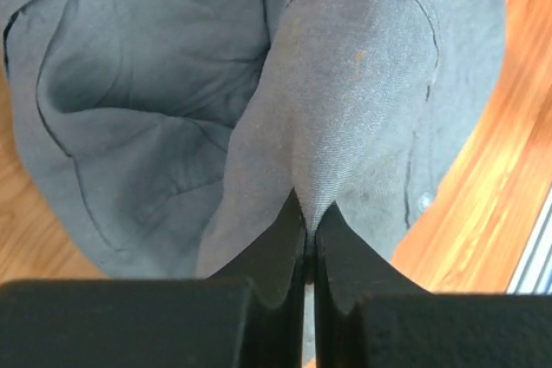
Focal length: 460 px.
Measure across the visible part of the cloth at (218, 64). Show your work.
Actual size ≈ 25.1 cm
Edge pixels: (5, 64), (500, 64)
Size in the image = 500 - 5 = 495 px
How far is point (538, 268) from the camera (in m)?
0.488
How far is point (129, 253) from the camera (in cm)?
23.0
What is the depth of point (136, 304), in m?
0.032
